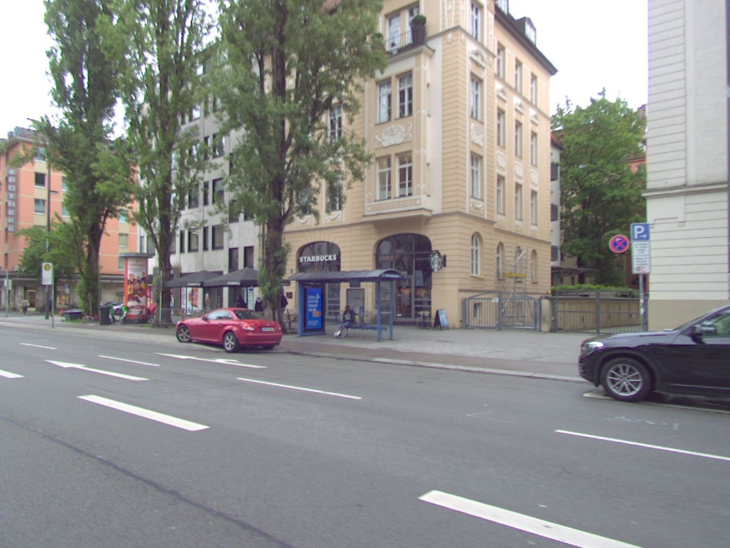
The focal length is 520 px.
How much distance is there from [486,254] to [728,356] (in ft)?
65.6

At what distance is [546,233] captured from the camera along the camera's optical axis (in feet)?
125

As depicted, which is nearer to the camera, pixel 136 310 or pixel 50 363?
pixel 50 363

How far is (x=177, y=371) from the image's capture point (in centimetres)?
1077

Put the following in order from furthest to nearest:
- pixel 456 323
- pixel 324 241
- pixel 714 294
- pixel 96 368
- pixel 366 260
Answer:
pixel 324 241 > pixel 366 260 > pixel 456 323 > pixel 714 294 > pixel 96 368

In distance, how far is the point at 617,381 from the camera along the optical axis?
882 centimetres

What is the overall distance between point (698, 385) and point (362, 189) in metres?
22.2

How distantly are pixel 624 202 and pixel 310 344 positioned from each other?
4579cm

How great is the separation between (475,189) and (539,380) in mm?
17992

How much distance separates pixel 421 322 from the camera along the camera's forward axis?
26159 millimetres

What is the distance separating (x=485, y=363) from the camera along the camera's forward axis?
44.3ft

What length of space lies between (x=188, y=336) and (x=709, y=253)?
18.4 metres

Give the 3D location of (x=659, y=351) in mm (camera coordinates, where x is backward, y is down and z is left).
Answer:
(-8410, 1182, -4551)

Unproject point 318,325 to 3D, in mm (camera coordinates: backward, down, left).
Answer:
(-21585, 2105, 1975)

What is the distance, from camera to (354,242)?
29062 mm

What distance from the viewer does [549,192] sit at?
38901mm

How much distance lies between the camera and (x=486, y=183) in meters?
28.0

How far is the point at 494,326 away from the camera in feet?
92.0

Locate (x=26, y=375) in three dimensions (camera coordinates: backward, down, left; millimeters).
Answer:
(-9683, 1962, 6746)

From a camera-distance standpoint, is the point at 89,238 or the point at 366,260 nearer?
the point at 366,260

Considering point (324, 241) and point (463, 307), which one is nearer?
point (463, 307)

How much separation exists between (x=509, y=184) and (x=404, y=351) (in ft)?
65.2

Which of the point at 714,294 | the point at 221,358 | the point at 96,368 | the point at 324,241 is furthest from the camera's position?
the point at 324,241
